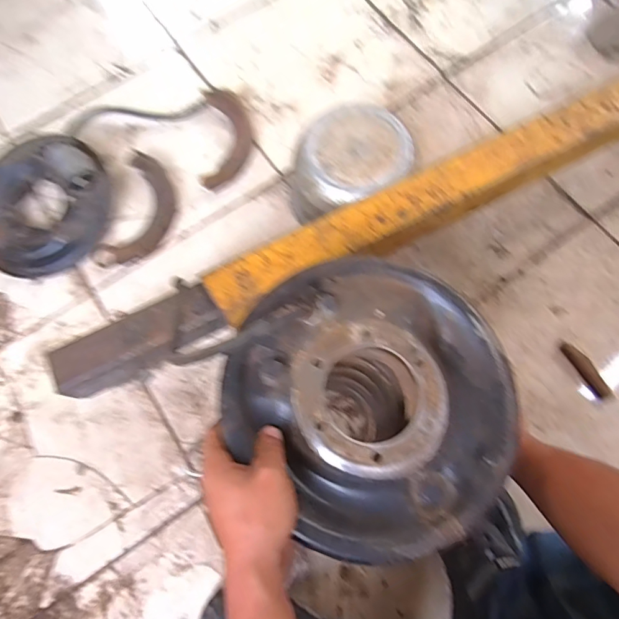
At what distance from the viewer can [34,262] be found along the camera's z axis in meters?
0.784

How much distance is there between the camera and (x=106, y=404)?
2.353 ft

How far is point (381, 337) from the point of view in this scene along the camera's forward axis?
1.406 ft

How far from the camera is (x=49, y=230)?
0.774 metres

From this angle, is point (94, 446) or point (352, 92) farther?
point (352, 92)

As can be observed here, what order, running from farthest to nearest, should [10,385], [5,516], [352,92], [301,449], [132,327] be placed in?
1. [352,92]
2. [10,385]
3. [5,516]
4. [132,327]
5. [301,449]

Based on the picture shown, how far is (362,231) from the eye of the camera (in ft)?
2.002

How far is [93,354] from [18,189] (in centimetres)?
44.9

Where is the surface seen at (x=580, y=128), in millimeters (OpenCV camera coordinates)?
(396, -265, 643)

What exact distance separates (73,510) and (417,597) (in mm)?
523

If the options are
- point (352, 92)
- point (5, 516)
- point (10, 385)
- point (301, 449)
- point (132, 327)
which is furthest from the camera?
point (352, 92)

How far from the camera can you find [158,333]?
0.595 metres

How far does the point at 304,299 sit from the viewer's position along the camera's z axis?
0.430 metres

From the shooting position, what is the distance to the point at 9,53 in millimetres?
938

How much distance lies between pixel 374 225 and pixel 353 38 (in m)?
0.549

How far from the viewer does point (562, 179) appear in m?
0.811

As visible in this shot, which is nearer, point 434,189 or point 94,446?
point 434,189

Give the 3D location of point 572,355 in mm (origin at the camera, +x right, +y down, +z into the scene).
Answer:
(423, 75, 708)

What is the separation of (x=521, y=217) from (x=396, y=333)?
50.6cm

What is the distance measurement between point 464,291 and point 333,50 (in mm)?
578

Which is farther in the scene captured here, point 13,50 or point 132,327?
point 13,50

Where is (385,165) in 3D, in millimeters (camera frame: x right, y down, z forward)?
(120, -227, 691)

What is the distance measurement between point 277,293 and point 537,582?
1.327 ft
